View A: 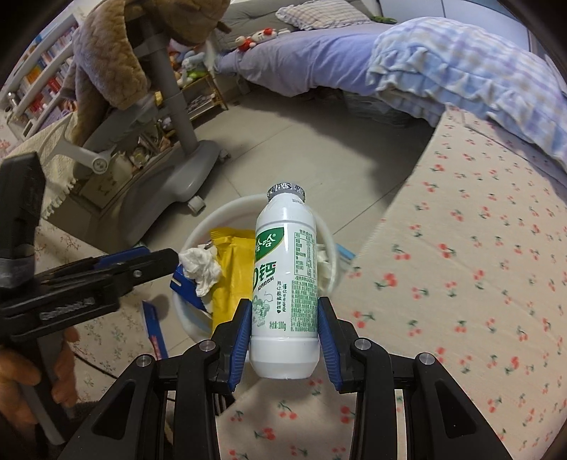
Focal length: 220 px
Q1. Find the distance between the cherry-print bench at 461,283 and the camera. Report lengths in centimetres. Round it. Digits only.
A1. 14

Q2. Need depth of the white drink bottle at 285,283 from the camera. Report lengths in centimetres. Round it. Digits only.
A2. 11

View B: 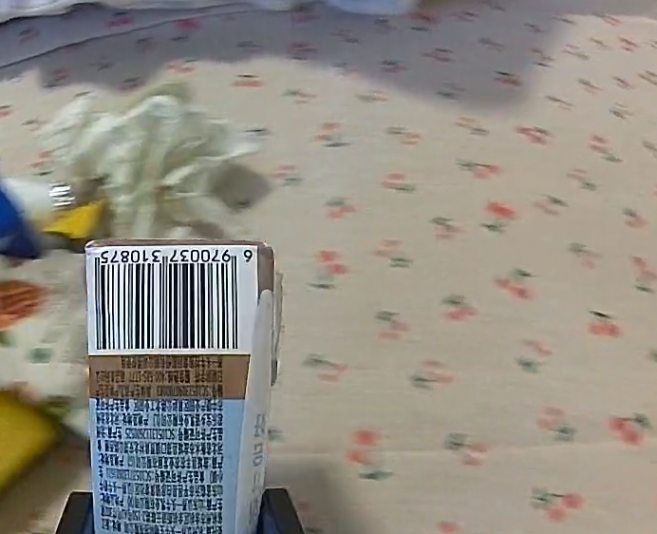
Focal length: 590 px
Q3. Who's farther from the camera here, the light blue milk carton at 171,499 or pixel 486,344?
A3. pixel 486,344

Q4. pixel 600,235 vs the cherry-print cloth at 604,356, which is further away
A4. pixel 600,235

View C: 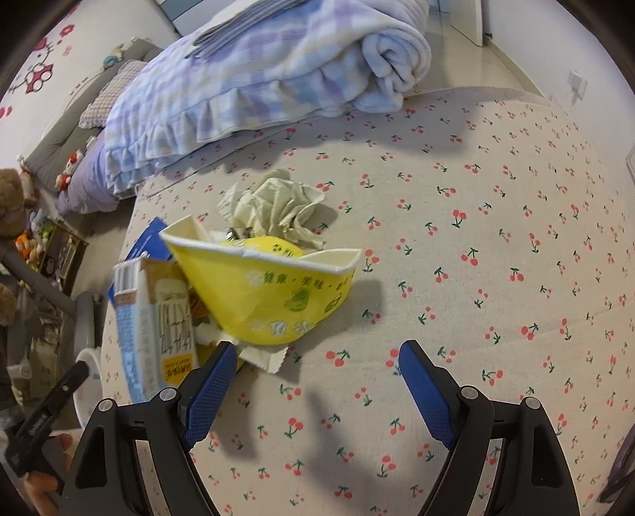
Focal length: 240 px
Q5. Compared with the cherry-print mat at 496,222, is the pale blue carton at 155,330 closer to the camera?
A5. yes

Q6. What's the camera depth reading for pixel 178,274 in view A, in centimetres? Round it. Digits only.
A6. 21

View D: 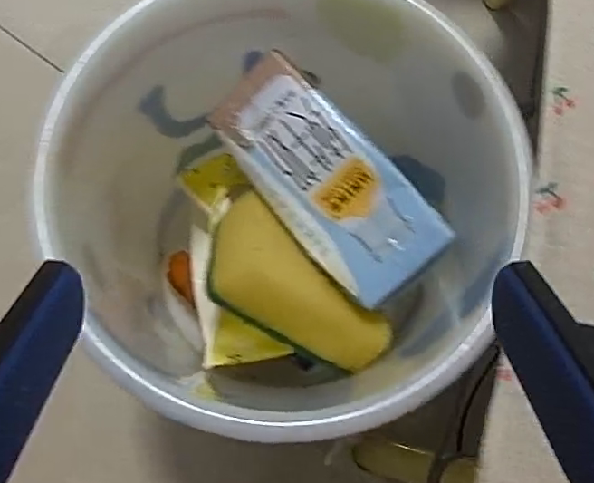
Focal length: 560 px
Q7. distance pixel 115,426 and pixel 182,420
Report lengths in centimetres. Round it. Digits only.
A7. 33

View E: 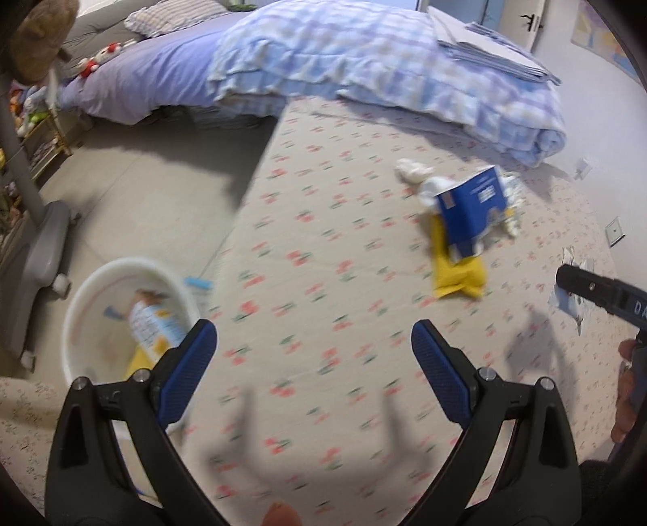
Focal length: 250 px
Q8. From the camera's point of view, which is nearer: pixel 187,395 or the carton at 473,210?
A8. pixel 187,395

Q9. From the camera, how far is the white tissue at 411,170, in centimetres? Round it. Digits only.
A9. 26

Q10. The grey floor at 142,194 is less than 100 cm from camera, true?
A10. yes

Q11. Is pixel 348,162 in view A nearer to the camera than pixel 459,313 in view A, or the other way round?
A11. pixel 459,313 in view A

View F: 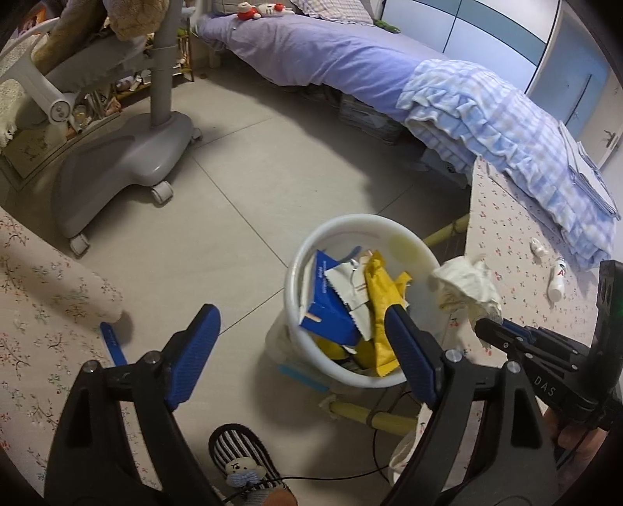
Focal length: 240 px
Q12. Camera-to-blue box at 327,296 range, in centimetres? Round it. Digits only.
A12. 20

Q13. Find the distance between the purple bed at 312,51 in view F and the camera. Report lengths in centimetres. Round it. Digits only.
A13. 63

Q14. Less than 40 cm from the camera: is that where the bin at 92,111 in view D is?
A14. yes

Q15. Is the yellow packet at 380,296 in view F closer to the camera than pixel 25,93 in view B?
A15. yes

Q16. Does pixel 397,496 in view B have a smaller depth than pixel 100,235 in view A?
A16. yes

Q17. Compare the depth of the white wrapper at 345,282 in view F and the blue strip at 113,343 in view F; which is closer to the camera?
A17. white wrapper

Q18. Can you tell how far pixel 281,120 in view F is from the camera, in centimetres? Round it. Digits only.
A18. 88

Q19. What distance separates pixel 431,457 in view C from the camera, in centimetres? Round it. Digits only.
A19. 12

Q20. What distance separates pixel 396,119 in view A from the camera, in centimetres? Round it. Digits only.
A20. 67

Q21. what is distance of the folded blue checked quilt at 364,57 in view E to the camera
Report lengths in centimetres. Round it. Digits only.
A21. 29

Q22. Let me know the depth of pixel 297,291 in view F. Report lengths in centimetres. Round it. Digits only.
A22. 21

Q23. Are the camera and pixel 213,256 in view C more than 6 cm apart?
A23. yes

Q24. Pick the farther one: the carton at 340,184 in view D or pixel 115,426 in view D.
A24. pixel 115,426 in view D

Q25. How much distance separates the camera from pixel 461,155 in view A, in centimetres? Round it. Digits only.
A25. 19

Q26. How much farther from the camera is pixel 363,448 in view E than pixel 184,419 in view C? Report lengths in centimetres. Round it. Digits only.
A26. 8

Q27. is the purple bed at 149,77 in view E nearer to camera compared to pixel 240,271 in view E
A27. no

